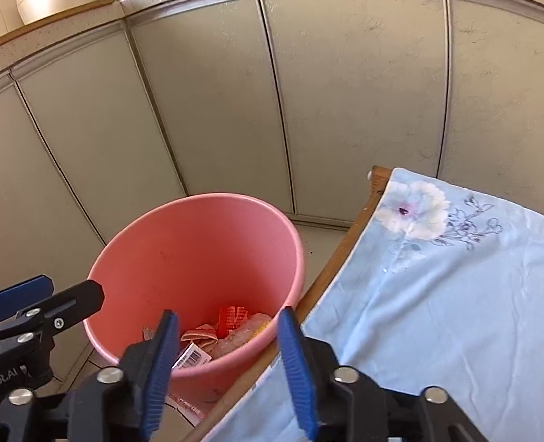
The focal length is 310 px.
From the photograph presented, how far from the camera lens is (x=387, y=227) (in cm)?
29.7

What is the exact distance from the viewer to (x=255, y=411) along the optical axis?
7.13 inches

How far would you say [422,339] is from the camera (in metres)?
0.21

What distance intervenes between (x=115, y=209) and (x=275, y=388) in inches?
27.74

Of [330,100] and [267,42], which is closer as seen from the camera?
[267,42]

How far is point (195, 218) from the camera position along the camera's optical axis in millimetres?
368

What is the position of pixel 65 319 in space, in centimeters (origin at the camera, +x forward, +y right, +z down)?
(12.1, -9.9, 4.8)

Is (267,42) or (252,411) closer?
(252,411)

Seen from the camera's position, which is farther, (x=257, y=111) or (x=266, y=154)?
(x=266, y=154)

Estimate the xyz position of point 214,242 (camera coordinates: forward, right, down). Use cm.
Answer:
(38.4, -7.3, 2.7)

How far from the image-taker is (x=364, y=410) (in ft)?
0.21

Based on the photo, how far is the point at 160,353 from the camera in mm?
86

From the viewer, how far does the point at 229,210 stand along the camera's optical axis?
357mm

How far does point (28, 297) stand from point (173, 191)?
33.42 inches

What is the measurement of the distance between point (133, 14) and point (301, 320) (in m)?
0.83

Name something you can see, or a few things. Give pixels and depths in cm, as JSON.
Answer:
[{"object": "light blue flowered cloth", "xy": [454, 308], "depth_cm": 22.2}]

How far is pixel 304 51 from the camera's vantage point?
2.003ft

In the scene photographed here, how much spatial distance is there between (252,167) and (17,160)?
0.61m
